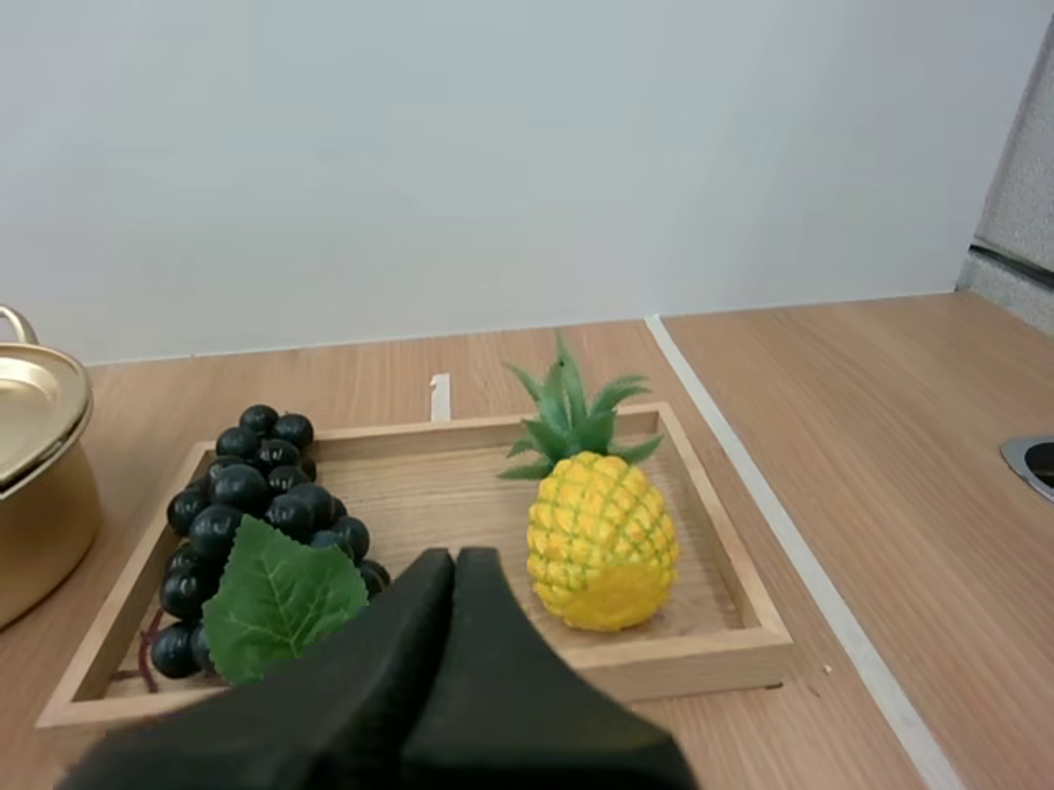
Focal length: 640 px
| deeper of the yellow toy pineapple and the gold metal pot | the gold metal pot |
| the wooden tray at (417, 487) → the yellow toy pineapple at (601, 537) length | 13.7 cm |
